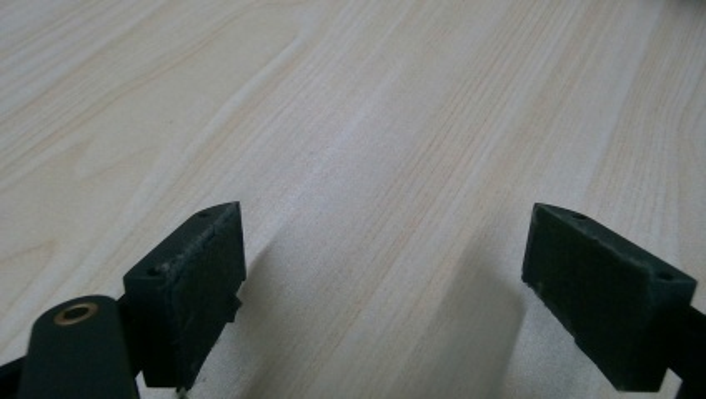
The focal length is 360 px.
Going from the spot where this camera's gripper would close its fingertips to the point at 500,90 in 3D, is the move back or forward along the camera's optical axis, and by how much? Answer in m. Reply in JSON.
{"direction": "forward", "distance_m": 0.027}

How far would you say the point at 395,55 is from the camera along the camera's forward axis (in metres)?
0.147

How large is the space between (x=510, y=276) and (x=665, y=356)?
0.046 m

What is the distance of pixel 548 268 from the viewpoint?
0.084 m

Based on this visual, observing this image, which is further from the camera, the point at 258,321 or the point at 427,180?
the point at 427,180

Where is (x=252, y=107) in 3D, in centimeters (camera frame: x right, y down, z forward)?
(-3.7, -3.4, 13.4)

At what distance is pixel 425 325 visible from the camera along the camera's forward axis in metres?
0.103

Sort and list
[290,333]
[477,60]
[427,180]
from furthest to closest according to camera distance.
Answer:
[477,60] → [427,180] → [290,333]

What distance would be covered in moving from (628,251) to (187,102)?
5.50 inches

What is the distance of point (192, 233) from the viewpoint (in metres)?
0.074

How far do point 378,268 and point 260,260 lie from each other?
0.118 ft

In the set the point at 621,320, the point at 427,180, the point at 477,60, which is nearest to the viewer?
the point at 621,320

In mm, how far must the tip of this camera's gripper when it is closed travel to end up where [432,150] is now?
34

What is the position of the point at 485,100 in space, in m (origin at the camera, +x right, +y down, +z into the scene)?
(0.050, -0.038, 0.138)

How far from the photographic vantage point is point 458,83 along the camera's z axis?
141mm

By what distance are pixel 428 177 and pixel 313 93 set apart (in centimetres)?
5.4

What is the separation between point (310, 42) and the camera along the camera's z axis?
0.149 m

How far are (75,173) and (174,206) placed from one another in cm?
3.7

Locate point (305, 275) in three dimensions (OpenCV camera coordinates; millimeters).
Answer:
(-14, 23, 108)

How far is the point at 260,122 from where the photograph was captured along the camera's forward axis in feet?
0.430

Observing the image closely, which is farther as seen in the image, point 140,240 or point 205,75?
point 205,75

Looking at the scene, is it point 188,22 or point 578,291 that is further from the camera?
point 188,22

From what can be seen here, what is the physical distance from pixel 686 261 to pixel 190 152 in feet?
0.541

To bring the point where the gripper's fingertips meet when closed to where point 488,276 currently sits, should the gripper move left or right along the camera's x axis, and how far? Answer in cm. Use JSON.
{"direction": "right", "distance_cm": 3.1}

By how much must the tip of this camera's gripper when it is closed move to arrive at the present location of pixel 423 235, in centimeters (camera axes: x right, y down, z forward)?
(1.3, 0.4, 0.1)

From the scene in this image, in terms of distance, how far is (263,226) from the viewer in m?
0.114

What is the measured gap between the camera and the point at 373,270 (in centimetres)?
10.9
